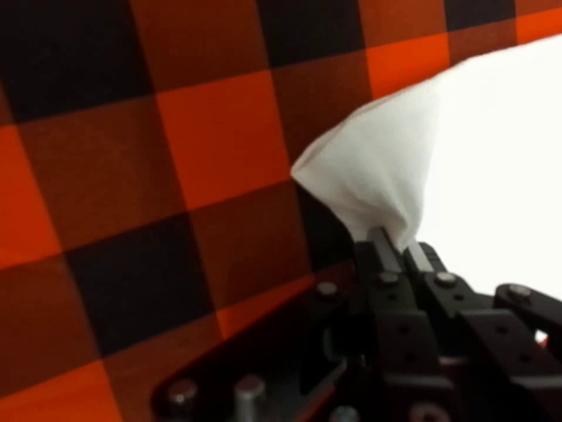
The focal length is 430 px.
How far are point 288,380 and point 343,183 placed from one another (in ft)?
0.27

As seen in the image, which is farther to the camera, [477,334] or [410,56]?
[410,56]

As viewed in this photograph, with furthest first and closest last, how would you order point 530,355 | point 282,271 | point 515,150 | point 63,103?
point 515,150
point 282,271
point 63,103
point 530,355

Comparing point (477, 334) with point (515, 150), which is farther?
point (515, 150)

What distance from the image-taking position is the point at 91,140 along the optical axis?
13.6 cm

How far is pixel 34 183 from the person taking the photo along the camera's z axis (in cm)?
13.3

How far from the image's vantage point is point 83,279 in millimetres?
141

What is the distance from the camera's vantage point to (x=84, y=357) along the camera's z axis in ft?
0.48

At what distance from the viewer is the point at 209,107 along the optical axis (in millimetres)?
146

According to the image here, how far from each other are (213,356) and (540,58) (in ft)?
0.62

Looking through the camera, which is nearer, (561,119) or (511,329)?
(511,329)

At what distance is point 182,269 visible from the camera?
15.2 cm

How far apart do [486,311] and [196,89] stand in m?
0.11

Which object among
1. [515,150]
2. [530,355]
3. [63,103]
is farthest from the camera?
[515,150]

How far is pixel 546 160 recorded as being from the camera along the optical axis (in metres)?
0.20

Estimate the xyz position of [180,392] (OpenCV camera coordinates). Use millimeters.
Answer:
(-20, 36, 86)

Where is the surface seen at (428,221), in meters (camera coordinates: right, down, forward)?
(0.063, 0.004, 0.178)

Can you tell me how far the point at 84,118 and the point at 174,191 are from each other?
34 mm

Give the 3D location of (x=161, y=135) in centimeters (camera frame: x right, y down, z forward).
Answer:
(-3.9, -2.4, 14.2)

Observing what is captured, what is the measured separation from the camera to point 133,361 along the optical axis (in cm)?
15.1

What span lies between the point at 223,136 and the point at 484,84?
11.4 cm

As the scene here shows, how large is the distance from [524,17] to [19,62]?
0.20 metres

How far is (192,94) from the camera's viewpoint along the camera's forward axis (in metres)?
0.14
